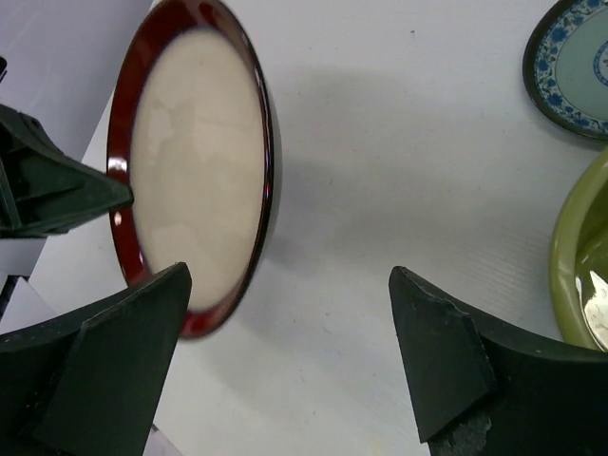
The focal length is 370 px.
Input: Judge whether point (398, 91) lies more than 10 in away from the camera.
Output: yes
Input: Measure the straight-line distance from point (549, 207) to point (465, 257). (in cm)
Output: 7.5
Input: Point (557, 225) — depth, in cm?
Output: 15.6
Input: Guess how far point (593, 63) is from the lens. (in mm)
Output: 297
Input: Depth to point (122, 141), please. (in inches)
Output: 11.2
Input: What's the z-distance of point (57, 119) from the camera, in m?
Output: 0.633
